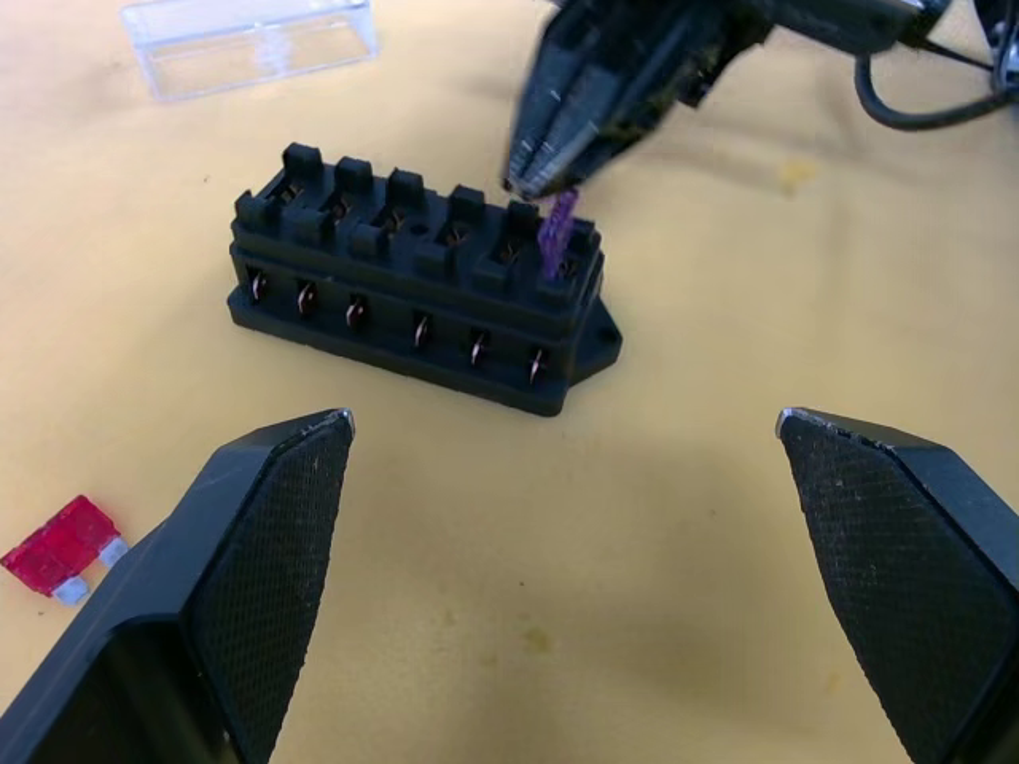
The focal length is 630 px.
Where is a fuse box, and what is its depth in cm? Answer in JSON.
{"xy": [416, 292], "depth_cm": 15.4}
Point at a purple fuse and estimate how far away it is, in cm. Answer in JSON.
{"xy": [558, 237], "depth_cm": 15.1}
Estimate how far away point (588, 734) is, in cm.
11.4
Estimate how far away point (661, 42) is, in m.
0.14
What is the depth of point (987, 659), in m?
0.06
